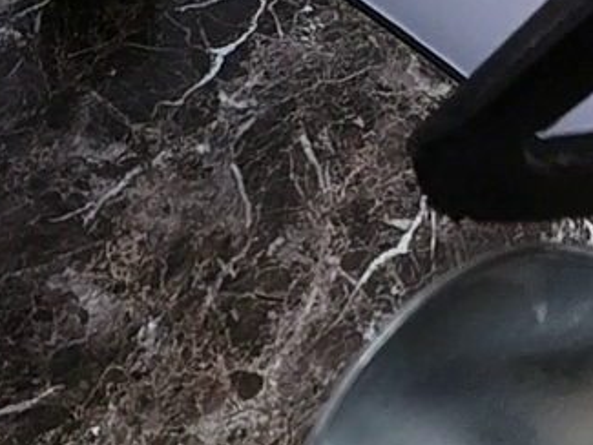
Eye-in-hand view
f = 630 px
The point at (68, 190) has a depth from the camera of 325 mm.
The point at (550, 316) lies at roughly 117 mm from the camera.
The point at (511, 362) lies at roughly 120 mm from the camera.
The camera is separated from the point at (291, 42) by 430 mm.
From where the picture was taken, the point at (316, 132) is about 397 mm away.
